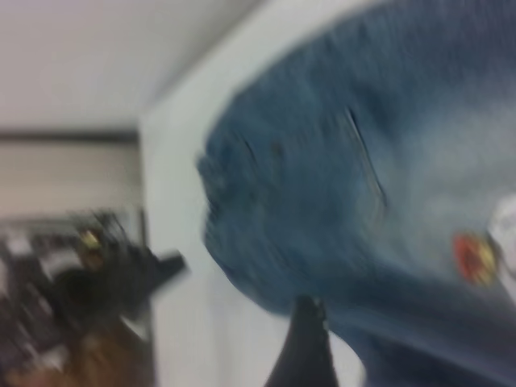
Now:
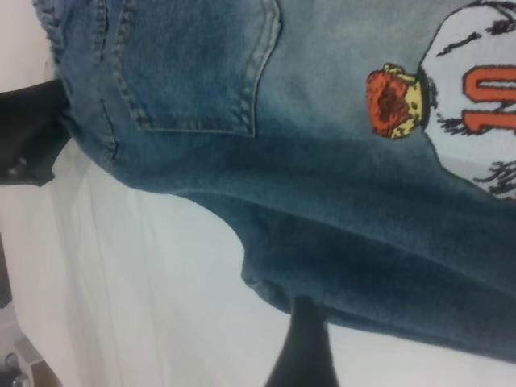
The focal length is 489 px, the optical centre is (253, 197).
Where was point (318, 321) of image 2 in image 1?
on the gripper
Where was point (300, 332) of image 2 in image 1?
on the gripper
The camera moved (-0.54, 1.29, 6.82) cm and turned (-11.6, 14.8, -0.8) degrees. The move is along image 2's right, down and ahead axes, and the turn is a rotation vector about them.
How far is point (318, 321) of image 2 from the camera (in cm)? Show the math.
In image 1: it moves with the camera, so can't triangulate
Depth by eye ≈ 10.7 cm
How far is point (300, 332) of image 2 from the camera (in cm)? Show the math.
In image 1: it moves with the camera, so can't triangulate
Depth by eye ≈ 10.3 cm
